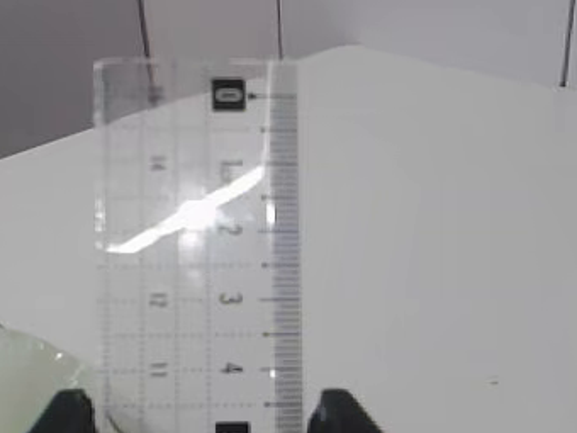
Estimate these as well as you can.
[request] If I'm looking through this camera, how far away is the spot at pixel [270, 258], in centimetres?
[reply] 12.4 cm
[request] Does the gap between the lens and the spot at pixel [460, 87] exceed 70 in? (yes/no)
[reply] no
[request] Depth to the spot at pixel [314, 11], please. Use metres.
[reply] 1.121 m
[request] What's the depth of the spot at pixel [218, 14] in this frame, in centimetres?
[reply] 127.6 cm
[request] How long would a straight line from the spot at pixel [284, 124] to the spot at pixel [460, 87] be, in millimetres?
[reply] 810 mm
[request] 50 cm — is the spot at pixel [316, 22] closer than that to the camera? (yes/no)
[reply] no
